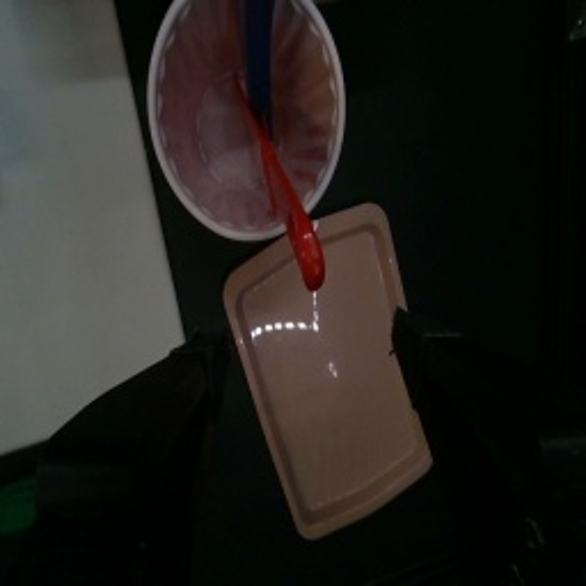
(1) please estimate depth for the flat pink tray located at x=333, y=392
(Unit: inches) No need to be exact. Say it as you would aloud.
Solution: thirteen inches
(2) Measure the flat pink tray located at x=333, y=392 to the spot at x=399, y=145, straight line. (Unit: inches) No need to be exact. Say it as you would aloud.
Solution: seven inches
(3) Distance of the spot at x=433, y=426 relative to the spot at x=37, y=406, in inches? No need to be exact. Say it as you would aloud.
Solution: twelve inches
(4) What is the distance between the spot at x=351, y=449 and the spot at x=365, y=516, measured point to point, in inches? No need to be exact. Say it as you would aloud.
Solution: two inches
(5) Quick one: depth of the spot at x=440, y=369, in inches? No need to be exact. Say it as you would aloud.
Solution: four inches
